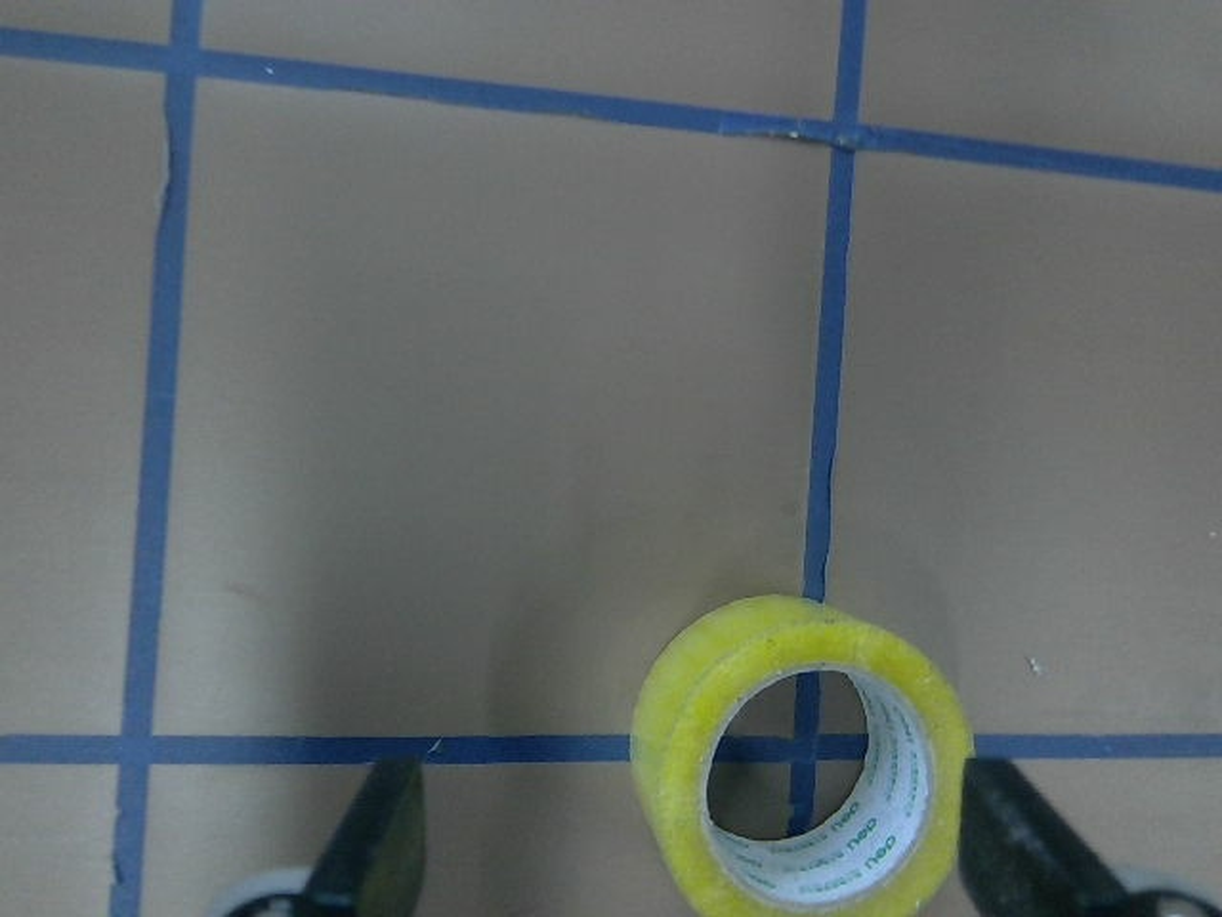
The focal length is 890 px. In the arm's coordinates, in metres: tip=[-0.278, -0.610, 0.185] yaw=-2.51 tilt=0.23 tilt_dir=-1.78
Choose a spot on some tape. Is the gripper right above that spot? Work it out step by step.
Tape: at (875, 860)
Where the gripper would land: (575, 635)
Offset right in the image ~ 0.100 m
Offset up in the image ~ -0.077 m
Image right, in the arm's axes = (cos(yaw), sin(yaw)) = (cos(-2.51), sin(-2.51)) = (-0.807, -0.590)
Image up, in the arm's axes = (-sin(yaw), cos(yaw)) = (0.590, -0.807)
Move = offset right * image right + offset up * image up = 0.100 * (-0.807, -0.590) + (-0.077) * (0.590, -0.807) = (-0.126, 0.003) m
Goal = tip + move = (-0.278, -0.610) + (-0.126, 0.003) = (-0.404, -0.607) m
Distance to move = sqrt((-0.126)**2 + 0.003**2) = 0.126 m
Lined up (within 0.02 m)? 0.126 >= 0.02, so no
